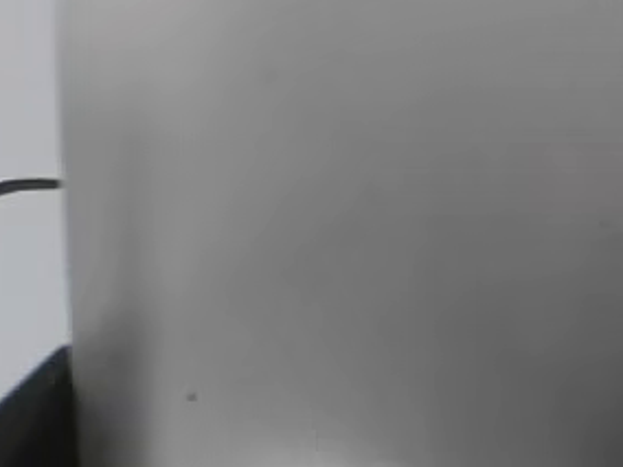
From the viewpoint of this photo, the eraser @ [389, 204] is 4.0 in away.
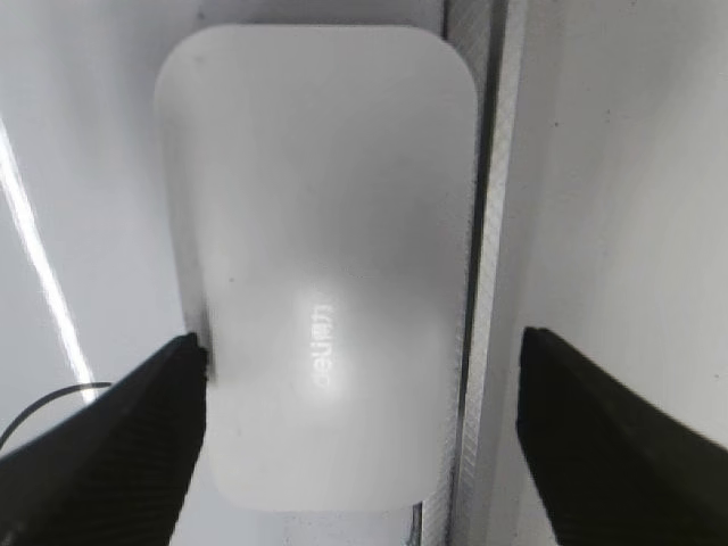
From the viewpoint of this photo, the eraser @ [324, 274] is 4.8 in away.
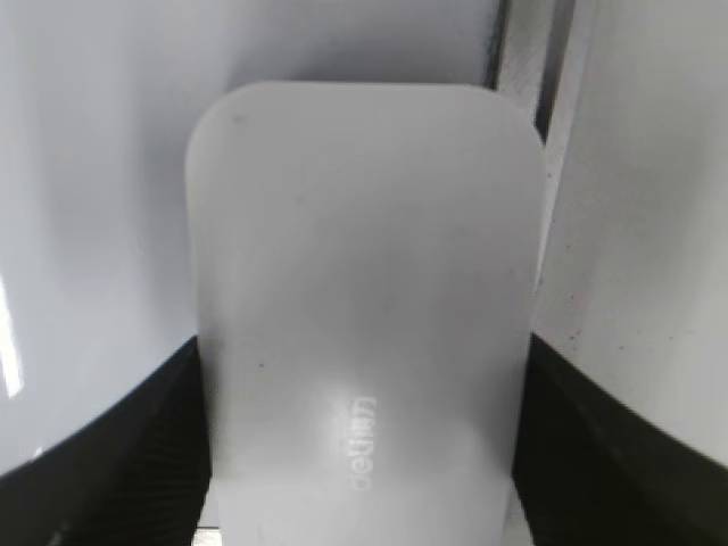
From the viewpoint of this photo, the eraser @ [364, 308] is 3.9 in away.
